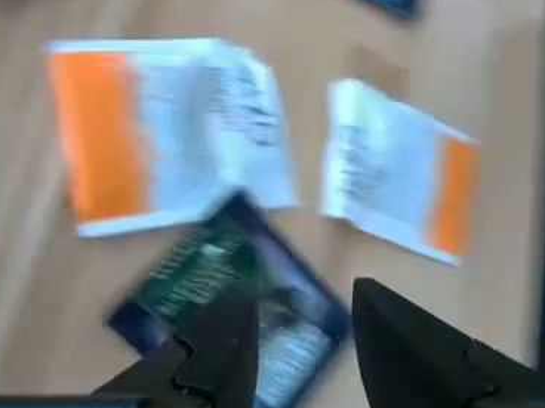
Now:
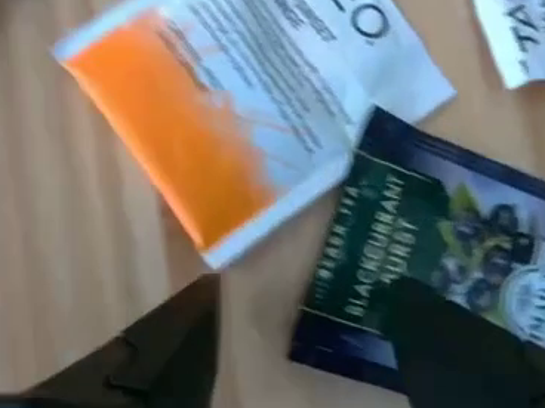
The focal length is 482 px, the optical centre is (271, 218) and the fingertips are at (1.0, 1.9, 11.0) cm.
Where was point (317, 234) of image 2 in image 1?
[162, 249]
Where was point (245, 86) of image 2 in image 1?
[166, 130]
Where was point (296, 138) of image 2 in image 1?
[182, 180]
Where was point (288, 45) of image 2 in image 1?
[203, 120]
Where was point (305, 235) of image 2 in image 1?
[157, 246]
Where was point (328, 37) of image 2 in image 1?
[228, 128]
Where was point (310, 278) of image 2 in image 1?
[144, 276]
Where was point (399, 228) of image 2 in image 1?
[222, 270]
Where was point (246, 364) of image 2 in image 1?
[72, 314]
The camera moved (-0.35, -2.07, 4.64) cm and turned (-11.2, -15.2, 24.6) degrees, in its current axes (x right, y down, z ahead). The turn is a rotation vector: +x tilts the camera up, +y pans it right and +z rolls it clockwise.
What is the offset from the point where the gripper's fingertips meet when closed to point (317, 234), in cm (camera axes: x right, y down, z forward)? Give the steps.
Match in image 1: (162, 249)
Lens distortion: small
With the camera's turn undone = (162, 249) rotated by (11.2, 15.2, -24.6) degrees = (291, 172)
Shift in y = 172 − 234 = -62 px
Pixels from centre = 172 − 218 = -46 px
Depth = (focal length × move down − pixels from centre × move ahead) / shift = (482 × (-2.07) − (-46) × 4.64) / (-62) = (-997.74 − (-213.44)) / (-62) = -784.3 / (-62) = 12.6 cm
Right of the camera = (x − centre x) × depth / focal length = (317 − 271) × 12.6 / 482 = 1.2 cm
Down from the camera = (y − centre y) × depth / focal length = (234 − 218) × 12.6 / 482 = 0.4 cm
From the fingertips = (right, down, depth) − fingertips = (1.2, 0.4, 12.6) − (1.0, 1.9, 11.0) = (0.2, -1.5, 1.6) cm
Would closing now pinch that exact spot? no
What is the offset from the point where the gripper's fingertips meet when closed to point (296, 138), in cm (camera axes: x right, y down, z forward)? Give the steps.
Match in image 1: (182, 180)
Lens distortion: small
With the camera's turn undone = (182, 180) rotated by (11.2, 15.2, -24.6) degrees = (279, 101)
Shift in y = 101 − 138 = -37 px
Pixels from centre = 101 − 218 = -117 px
Depth = (focal length × move down − pixels from centre × move ahead) / shift = (482 × (-2.07) − (-117) × 4.64) / (-37) = (-997.74 − (-542.88)) / (-37) = -454.86 / (-37) = 12.3 cm
Right of the camera = (x − centre x) × depth / focal length = (296 − 271) × 12.3 / 482 = 0.6 cm
Down from the camera = (y − centre y) × depth / focal length = (138 − 218) × 12.3 / 482 = -2.0 cm
From the fingertips = (right, down, depth) − fingertips = (0.6, -2.0, 12.3) − (1.0, 1.9, 11.0) = (-0.4, -3.9, 1.3) cm
Would closing now pinch that exact spot? no
